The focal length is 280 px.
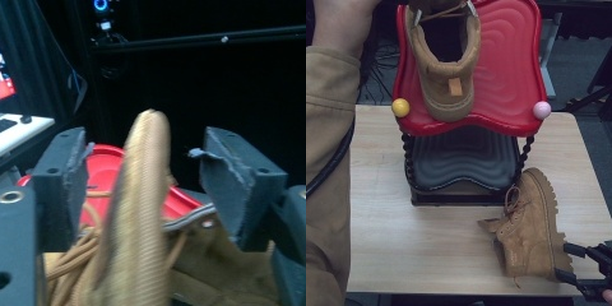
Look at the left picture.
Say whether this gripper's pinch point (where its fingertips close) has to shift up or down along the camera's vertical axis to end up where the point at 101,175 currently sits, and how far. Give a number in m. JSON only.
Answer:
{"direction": "down", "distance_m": 0.026}

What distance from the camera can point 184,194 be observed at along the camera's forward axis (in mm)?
346

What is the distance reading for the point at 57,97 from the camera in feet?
9.38

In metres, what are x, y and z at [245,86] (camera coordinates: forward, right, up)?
(1.198, 0.381, 0.280)

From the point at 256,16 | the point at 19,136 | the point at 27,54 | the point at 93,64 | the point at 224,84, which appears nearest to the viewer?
the point at 256,16

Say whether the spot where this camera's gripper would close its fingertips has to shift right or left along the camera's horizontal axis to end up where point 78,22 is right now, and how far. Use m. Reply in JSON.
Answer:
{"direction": "left", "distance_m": 0.371}

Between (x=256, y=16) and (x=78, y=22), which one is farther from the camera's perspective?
(x=78, y=22)

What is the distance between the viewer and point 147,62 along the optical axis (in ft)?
4.57

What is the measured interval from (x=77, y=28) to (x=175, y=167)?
915 mm

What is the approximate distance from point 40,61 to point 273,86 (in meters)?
2.23

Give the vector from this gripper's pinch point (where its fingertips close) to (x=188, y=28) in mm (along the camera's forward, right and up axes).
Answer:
(1097, 149, 537)

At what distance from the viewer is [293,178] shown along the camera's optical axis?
4.247 feet

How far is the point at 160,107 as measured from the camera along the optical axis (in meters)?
1.49

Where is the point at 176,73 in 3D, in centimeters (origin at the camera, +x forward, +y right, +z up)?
(133.4, 10.8, 37.9)

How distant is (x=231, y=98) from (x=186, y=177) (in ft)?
1.78

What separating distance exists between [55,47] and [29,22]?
0.31 metres

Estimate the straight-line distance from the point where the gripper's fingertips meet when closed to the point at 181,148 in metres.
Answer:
1.44

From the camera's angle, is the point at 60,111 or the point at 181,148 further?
the point at 60,111

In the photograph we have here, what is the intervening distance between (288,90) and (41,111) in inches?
90.04

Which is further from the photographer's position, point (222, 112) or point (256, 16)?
point (222, 112)

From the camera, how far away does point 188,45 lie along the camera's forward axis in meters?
1.20

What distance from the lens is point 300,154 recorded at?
1.23 metres

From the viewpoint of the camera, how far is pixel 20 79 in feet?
8.01

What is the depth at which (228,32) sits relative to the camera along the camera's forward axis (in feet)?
3.64

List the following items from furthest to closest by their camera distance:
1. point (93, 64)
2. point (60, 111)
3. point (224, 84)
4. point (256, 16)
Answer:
point (60, 111), point (93, 64), point (224, 84), point (256, 16)

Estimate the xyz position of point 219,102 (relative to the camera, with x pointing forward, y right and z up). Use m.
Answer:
(1.298, 0.300, 0.230)

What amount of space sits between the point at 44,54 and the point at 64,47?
1435 mm
